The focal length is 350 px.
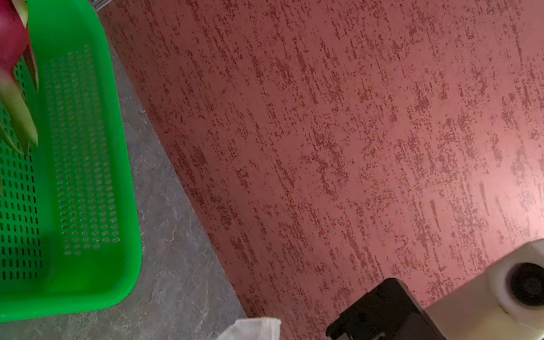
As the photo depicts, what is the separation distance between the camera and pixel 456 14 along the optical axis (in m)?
0.612

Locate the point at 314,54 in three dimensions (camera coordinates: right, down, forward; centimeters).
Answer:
(7.7, -19.2, 66.4)

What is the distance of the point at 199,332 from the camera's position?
1.869ft

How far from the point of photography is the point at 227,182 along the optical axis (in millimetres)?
747

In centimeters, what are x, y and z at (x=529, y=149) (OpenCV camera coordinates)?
(45.4, -2.9, 62.9)

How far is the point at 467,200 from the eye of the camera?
66.5 centimetres

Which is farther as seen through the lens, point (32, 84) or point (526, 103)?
point (526, 103)

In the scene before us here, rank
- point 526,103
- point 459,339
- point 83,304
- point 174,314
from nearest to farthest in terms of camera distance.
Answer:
point 459,339
point 83,304
point 174,314
point 526,103

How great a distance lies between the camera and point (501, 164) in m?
0.641

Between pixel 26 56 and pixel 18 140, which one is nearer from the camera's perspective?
pixel 18 140

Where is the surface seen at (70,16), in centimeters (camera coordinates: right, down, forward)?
(-24.8, -17.4, 44.9)

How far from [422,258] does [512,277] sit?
1.892 feet

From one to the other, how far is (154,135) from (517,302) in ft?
2.041

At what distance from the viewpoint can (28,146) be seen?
0.369 meters

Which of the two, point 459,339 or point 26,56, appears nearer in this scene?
point 459,339

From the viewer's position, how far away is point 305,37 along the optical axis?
0.661 metres

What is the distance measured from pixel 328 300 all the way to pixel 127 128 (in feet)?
1.743

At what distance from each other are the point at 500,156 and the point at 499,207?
91 millimetres

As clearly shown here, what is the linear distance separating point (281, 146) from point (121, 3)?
40.3cm

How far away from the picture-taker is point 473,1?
60.4 cm

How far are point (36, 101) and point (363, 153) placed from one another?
0.529m

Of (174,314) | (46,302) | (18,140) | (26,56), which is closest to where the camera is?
(46,302)

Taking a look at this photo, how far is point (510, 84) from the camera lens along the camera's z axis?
24.24 inches
